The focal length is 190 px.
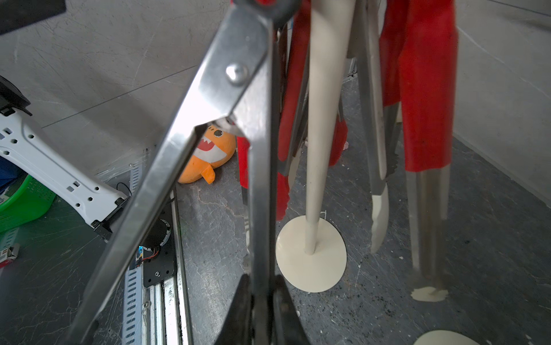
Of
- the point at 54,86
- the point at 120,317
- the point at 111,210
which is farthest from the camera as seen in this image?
the point at 54,86

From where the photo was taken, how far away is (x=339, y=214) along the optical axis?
0.421 metres

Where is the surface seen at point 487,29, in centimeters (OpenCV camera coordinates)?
(43.1, -25.8, 37.4)

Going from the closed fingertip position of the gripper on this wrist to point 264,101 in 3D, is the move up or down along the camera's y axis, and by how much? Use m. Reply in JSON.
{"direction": "up", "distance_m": 0.069}

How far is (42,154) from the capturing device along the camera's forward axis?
28.2 centimetres

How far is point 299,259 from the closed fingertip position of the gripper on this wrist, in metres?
0.320

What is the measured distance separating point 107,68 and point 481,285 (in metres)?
0.855

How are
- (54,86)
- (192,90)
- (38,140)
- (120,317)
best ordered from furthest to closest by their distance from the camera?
(54,86) → (120,317) → (38,140) → (192,90)

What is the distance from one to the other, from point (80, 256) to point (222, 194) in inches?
14.55

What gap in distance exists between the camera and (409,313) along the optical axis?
317 millimetres

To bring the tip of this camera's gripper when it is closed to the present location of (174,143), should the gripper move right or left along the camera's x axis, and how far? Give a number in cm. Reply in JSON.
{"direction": "left", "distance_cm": 2.7}

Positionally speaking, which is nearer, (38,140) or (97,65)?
(38,140)

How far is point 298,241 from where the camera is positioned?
40.6 cm

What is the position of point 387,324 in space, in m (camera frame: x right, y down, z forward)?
(0.200, 0.231, 0.315)

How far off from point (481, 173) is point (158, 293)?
0.728 m

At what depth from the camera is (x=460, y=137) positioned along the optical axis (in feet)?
1.535

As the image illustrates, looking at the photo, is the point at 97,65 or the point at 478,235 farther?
the point at 97,65

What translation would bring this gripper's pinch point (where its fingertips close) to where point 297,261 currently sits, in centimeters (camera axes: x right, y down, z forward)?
(6.4, 11.5, 29.1)

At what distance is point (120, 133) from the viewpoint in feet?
1.891

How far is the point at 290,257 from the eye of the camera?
39.2 cm

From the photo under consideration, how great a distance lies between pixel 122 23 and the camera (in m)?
0.419

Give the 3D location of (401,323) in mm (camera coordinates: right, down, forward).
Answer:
(222, 228, 313)

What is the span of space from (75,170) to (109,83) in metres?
0.286

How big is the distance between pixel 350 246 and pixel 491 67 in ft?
1.441

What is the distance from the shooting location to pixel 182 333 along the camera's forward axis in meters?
0.358

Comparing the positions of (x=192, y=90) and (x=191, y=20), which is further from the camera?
(x=191, y=20)

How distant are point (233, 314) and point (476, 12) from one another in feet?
2.066
